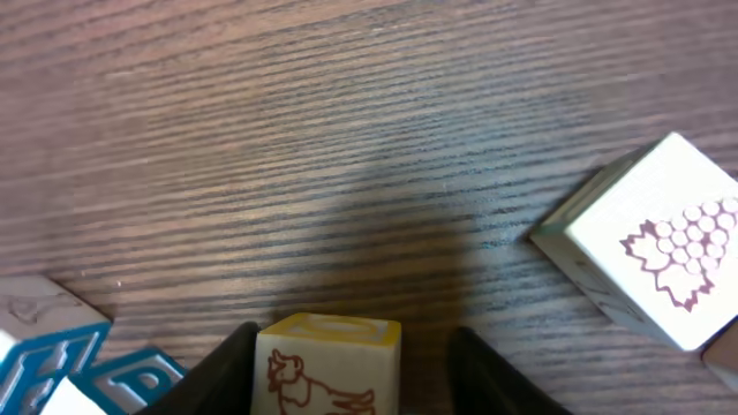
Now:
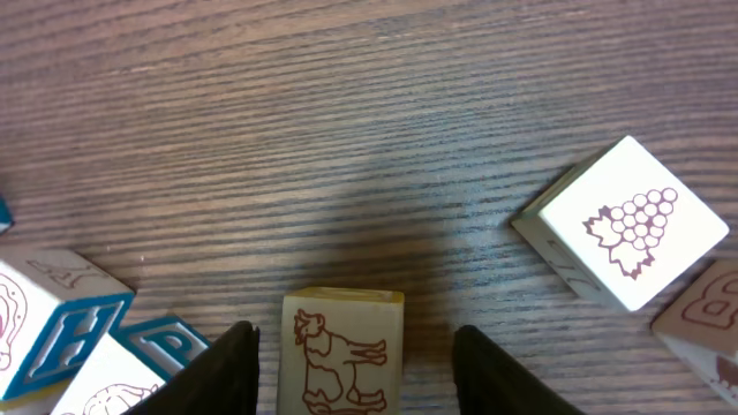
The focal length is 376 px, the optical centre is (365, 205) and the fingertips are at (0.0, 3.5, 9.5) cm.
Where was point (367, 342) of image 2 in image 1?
[352, 392]
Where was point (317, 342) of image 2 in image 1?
[294, 390]
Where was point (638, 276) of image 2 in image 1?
[693, 306]
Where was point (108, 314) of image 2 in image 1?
[80, 347]
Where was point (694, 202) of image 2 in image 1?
out of view
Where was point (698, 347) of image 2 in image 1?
out of view
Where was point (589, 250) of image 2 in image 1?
[630, 275]
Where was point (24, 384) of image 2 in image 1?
out of view
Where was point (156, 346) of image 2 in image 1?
[126, 388]
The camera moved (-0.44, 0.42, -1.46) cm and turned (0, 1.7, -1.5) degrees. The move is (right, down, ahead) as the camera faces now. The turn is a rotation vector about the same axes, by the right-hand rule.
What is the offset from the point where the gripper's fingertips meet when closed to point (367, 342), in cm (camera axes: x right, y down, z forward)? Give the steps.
Same point in image 1: (352, 392)
Lens distortion: small
Without the rotation = (352, 392) rotated by (0, -1.7, 1.5) degrees = (336, 392)
Parallax in y = 392 - 342 = 50 px
Pixels from centre = 392 - 205 = 187 px
Depth = (focal length × move down - pixels from centre × move ahead) / parallax = (376 × 0.42 - 187 × (-1.46)) / 50 = (157.92 - (-273.02)) / 50 = 430.94 / 50 = 8.6 cm
Right of the camera = (x - centre x) × depth / focal length = (367 - 365) × 8.6 / 376 = 0.0 cm
Down from the camera = (y - centre y) × depth / focal length = (342 - 205) × 8.6 / 376 = 3.1 cm
From the fingertips = (right, down, depth) - fingertips = (0.0, 3.1, 8.6) - (0.0, 3.5, 9.5) = (0.0, -0.4, -0.9) cm
Between the fingers? yes
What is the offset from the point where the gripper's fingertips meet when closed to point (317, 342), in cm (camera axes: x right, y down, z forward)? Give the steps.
Same point in image 1: (294, 390)
Lens distortion: small
Without the rotation = (294, 390) rotated by (0, -1.7, 1.5) degrees = (278, 389)
Parallax in y = 389 - 342 = 47 px
Pixels from centre = 389 - 205 = 184 px
Depth = (focal length × move down - pixels from centre × move ahead) / parallax = (376 × 0.42 - 184 × (-1.46)) / 47 = (157.92 - (-268.64)) / 47 = 426.56 / 47 = 9.1 cm
Right of the camera = (x - centre x) × depth / focal length = (317 - 365) × 9.1 / 376 = -1.2 cm
Down from the camera = (y - centre y) × depth / focal length = (342 - 205) × 9.1 / 376 = 3.3 cm
From the fingertips = (right, down, depth) - fingertips = (-1.2, 3.3, 9.1) - (0.0, 3.5, 9.5) = (-1.2, -0.2, -0.4) cm
Between the fingers? yes
